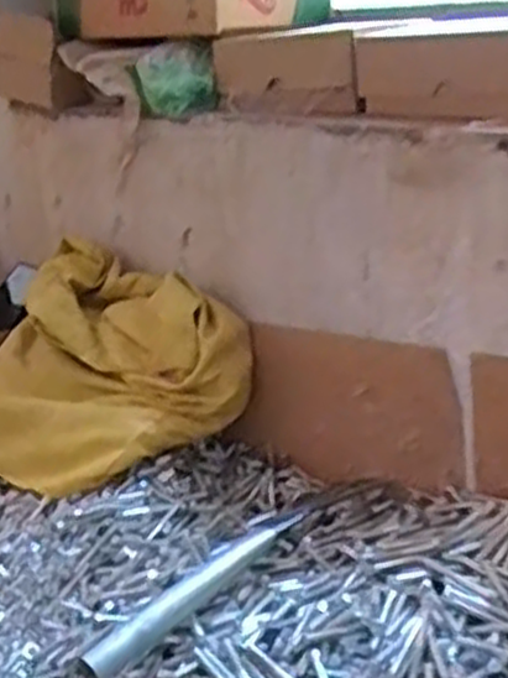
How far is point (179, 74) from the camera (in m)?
0.924
